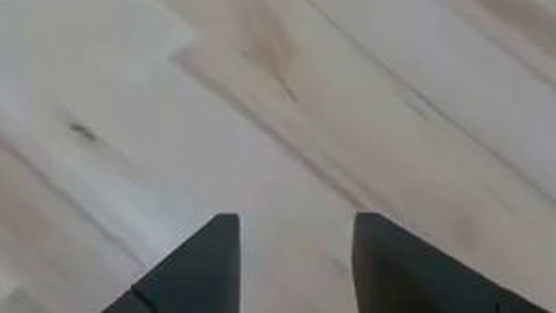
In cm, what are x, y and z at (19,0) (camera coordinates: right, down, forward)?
(-11.5, -6.9, 26.6)

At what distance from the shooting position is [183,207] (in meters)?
0.245

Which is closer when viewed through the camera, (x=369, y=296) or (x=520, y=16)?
(x=369, y=296)

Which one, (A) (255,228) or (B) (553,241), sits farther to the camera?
(B) (553,241)

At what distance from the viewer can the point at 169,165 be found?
0.824 feet

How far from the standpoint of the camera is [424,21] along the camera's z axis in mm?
325

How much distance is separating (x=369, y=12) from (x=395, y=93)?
49mm

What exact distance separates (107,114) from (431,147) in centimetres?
14.7

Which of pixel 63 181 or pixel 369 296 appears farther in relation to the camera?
pixel 63 181

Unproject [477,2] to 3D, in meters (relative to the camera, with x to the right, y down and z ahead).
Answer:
(0.108, -0.084, 0.342)

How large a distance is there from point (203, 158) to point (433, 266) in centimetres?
17.9

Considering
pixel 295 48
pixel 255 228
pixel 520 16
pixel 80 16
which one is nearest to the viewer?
pixel 255 228

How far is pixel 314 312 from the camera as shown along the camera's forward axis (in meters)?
0.241

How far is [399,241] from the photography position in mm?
95

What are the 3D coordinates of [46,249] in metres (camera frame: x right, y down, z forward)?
(-0.085, 0.034, 0.223)

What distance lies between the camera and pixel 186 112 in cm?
26.4

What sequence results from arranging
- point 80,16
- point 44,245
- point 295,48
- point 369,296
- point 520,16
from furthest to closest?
point 520,16, point 295,48, point 80,16, point 44,245, point 369,296

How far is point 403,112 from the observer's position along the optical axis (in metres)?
0.295

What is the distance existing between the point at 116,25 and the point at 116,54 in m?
0.016

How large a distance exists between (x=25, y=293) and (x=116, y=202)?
47 millimetres

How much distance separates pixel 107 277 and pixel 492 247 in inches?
6.43

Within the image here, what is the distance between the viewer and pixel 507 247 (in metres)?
0.278

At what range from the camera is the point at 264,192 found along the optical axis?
257mm
